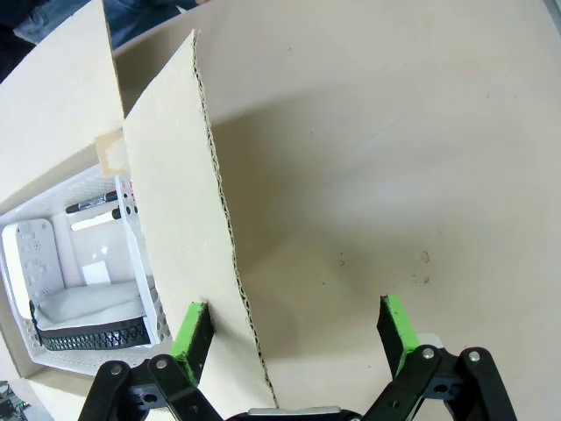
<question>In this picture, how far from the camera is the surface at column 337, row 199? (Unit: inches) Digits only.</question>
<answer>11.0</answer>
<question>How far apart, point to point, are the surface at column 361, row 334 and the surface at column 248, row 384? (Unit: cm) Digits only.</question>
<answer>18.3</answer>
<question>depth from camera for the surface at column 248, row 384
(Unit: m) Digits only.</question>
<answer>0.132</answer>
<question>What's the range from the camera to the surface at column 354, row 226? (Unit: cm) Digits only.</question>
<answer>27.8</answer>
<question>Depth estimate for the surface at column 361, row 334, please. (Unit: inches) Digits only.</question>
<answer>11.2</answer>
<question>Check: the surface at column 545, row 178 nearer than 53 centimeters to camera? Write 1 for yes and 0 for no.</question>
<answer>1</answer>
